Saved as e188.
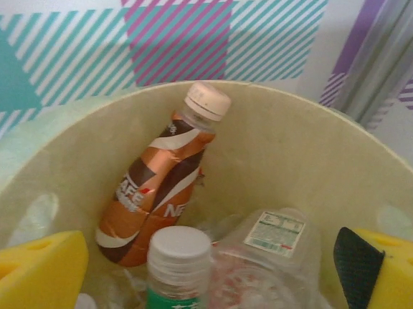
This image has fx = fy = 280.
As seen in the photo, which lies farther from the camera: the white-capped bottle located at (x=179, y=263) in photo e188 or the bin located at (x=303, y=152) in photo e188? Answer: the bin
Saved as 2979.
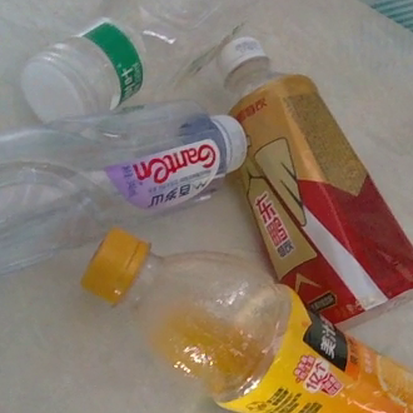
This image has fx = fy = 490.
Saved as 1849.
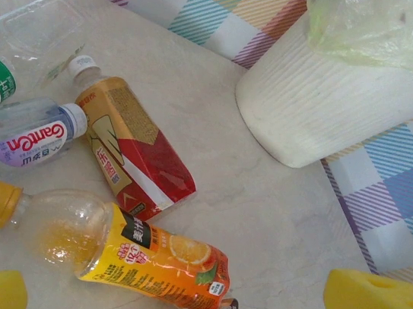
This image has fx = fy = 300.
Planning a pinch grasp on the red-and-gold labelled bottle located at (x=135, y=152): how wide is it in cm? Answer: roughly 6.2 cm
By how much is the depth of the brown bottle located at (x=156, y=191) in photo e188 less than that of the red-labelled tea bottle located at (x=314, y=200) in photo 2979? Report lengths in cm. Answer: 4.3 cm
